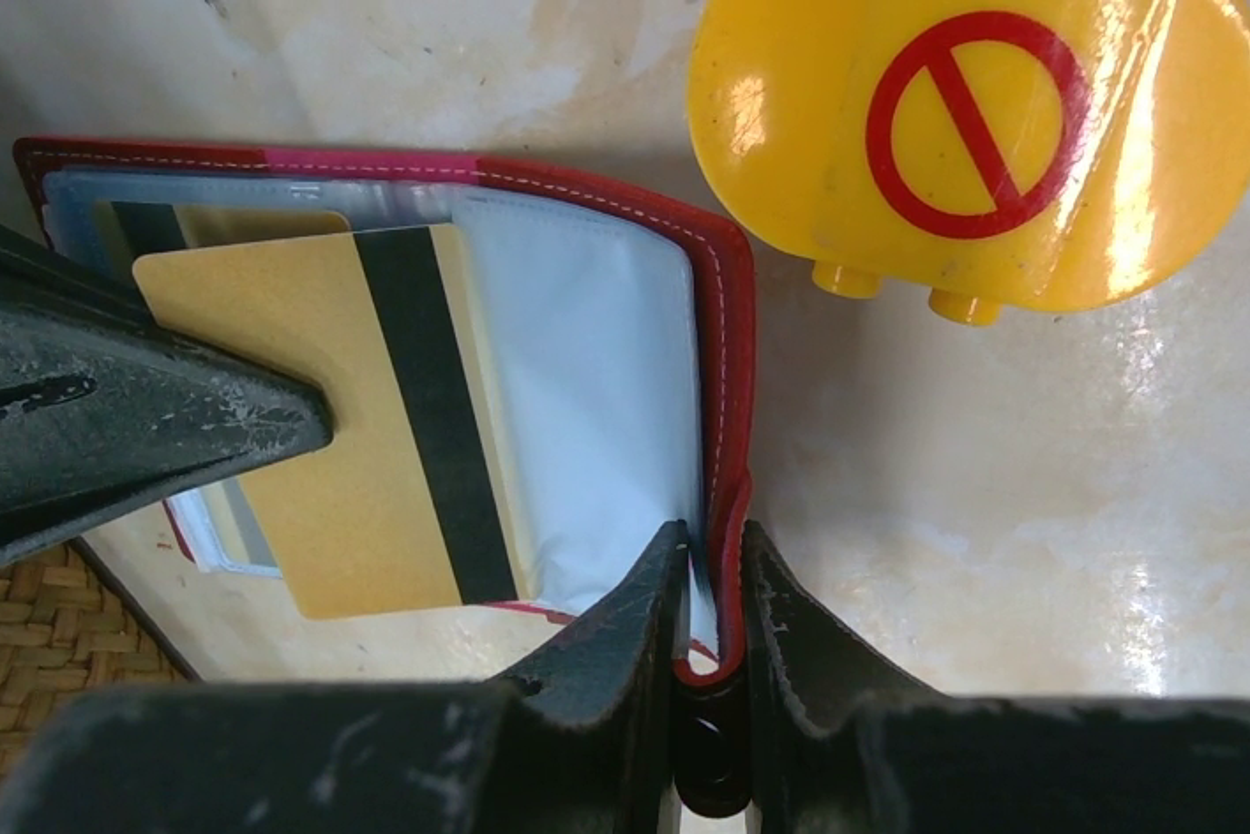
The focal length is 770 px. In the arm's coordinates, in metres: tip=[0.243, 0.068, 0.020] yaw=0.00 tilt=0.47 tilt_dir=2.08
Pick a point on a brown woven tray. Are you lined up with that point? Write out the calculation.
Brown woven tray: at (71, 644)
Going straight down, the gripper lands at: (726, 509)
Gap right in the picture ≈ -0.176 m
Gap up in the picture ≈ -0.058 m
Picture right, in the arm's axes = (cos(yaw), sin(yaw)) = (cos(0.00), sin(0.00)) = (1.000, 0.000)
Picture up, in the arm's axes = (-sin(yaw), cos(yaw)) = (0.000, 1.000)
Move = gap right × picture right + gap up × picture up = -0.176 × (1.000, 0.000) + (-0.058) × (0.000, 1.000) = (-0.176, -0.058) m
Goal = tip + move = (0.243, 0.068) + (-0.176, -0.058) = (0.067, 0.010) m
Distance to move = √((-0.176)² + (-0.058)²) = 0.185 m
Lined up (within 0.02 m)? 0.185 ≥ 0.02, so no
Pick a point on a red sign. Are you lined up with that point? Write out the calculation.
Red sign: at (913, 57)
Going straight down, the gripper lands at: (726, 509)
Gap right in the picture ≈ 0.030 m
Gap up in the picture ≈ 0.084 m
Picture right, in the arm's axes = (cos(yaw), sin(yaw)) = (cos(0.00), sin(0.00)) = (1.000, 0.000)
Picture up, in the arm's axes = (-sin(yaw), cos(yaw)) = (0.000, 1.000)
Move = gap right × picture right + gap up × picture up = 0.030 × (1.000, 0.000) + 0.084 × (0.000, 1.000) = (0.030, 0.084) m
Goal = tip + move = (0.243, 0.068) + (0.030, 0.084) = (0.273, 0.152) m
Distance to move = √(0.030² + 0.084²) = 0.089 m
Lined up (within 0.02 m)? 0.089 ≥ 0.02, so no
